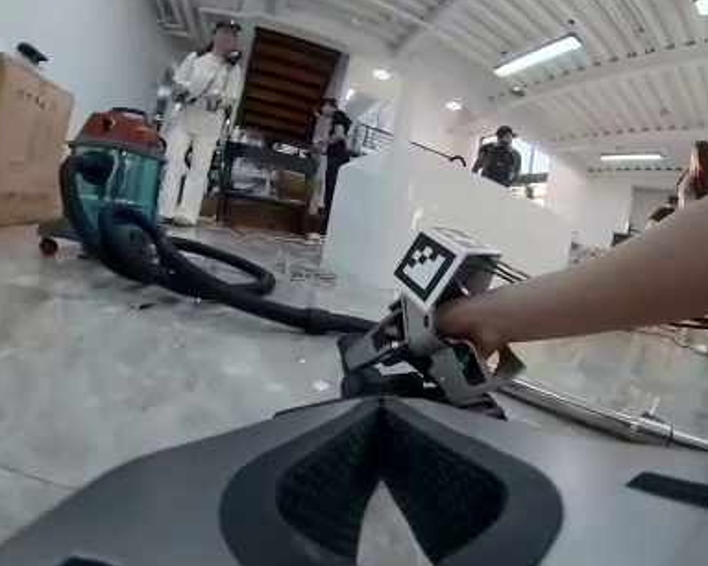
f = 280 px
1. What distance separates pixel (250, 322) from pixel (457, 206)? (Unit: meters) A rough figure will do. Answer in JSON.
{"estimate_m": 0.98}
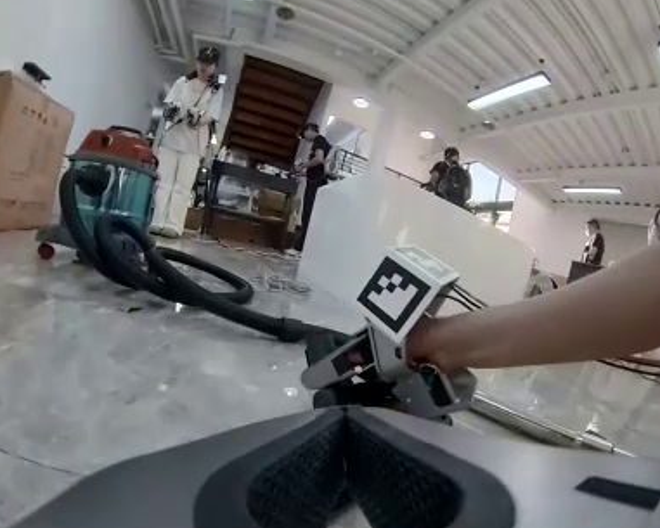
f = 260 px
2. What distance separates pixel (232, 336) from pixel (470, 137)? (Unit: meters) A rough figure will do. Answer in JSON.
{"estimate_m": 5.06}
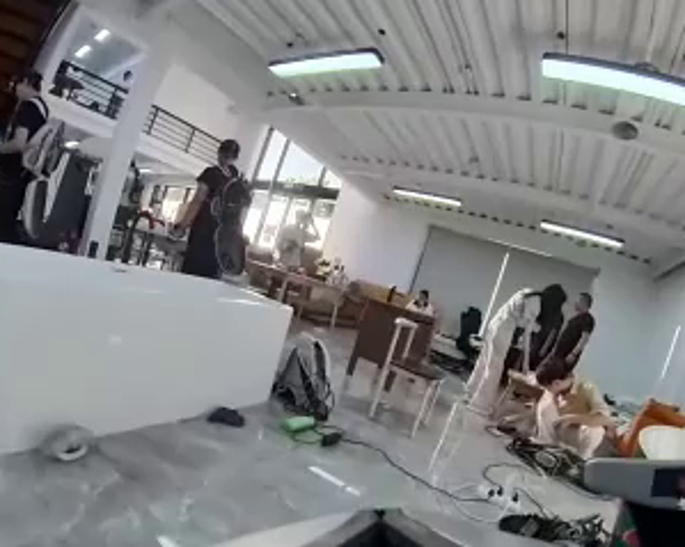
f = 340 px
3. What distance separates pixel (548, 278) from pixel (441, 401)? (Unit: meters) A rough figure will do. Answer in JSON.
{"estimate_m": 3.26}
